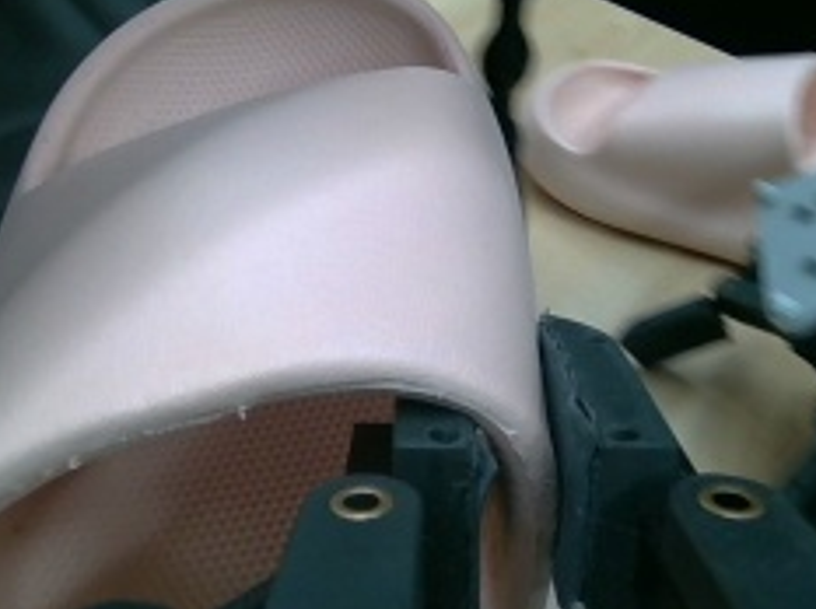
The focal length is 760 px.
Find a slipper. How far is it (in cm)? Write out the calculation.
Pixel: (653, 145)
Opposite edges: (690, 64), (696, 250)
Apparent size = √((696 - 690)² + (250 - 64)²) = 186 px
Actual size ≈ 8.8 cm
Distance = focal length · actual size / apparent size = 760 · 8.8 / 186 = 36.0 cm
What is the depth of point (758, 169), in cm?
32.6
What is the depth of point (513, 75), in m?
0.21
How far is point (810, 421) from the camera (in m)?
0.32
